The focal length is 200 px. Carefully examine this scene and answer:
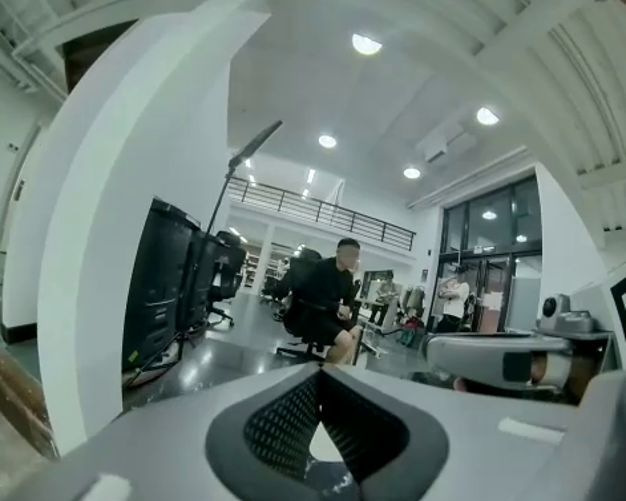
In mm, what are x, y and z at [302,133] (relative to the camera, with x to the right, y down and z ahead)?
(-344, -3719, 5930)

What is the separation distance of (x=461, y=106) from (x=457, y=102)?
13.3cm

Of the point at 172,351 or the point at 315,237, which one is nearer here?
the point at 172,351

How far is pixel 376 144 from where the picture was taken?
5.653 m

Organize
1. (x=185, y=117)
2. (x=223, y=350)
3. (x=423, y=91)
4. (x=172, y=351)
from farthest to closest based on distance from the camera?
1. (x=423, y=91)
2. (x=223, y=350)
3. (x=172, y=351)
4. (x=185, y=117)

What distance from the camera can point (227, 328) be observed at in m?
2.266

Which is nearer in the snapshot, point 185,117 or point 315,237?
point 185,117

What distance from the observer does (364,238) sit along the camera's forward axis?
6673 millimetres

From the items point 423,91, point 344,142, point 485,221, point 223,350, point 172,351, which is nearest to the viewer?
point 172,351

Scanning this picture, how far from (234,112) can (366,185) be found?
16.968 ft

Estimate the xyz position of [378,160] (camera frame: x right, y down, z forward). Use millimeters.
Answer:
(2137, -3029, 6232)

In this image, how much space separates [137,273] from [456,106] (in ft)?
20.675

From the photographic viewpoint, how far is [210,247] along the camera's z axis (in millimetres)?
1859

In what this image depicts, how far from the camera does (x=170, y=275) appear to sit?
106.4 centimetres

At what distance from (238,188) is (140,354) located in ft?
20.877

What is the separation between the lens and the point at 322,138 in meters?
5.419

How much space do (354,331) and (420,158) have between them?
20.122 ft

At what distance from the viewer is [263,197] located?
654.4cm

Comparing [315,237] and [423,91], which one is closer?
[423,91]

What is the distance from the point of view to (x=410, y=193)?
7.194 m

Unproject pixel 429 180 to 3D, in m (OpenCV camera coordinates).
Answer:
(4.007, -2.491, 6.199)

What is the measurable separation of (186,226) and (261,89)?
5599mm

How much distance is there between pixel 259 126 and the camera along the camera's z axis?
596.2 cm
